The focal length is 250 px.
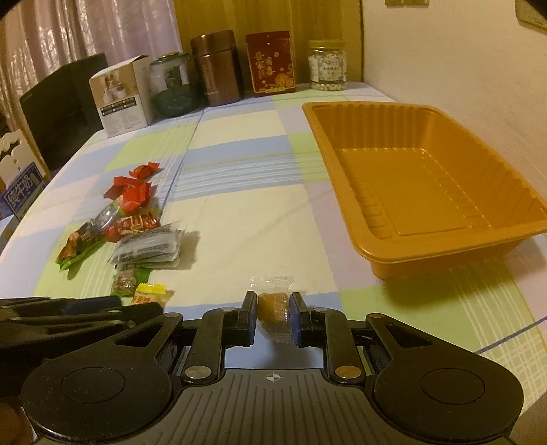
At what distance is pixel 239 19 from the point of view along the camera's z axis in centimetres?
48.8

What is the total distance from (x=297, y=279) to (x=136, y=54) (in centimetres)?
164.2

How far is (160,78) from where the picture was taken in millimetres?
496

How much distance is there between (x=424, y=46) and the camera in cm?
32.6

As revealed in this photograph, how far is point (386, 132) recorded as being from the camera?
31.8 centimetres

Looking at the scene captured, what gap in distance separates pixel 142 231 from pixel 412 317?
26.9cm

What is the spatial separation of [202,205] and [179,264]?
87mm

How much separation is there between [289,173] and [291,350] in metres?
0.215

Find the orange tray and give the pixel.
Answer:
(423, 236)

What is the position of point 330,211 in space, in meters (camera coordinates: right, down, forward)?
(0.058, -0.026, 0.251)

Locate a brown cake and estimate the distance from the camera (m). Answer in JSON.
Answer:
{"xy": [273, 313], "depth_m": 0.130}

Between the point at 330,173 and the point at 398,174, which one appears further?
the point at 398,174

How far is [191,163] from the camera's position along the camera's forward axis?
366mm

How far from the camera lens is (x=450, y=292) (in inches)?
6.53

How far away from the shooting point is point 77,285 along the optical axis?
218mm

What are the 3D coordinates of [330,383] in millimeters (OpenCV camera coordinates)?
(14, 35, 54)

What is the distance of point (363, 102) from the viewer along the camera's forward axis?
0.997ft

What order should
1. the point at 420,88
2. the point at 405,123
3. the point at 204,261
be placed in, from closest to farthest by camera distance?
1. the point at 204,261
2. the point at 405,123
3. the point at 420,88

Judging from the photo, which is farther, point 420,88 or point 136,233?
point 420,88
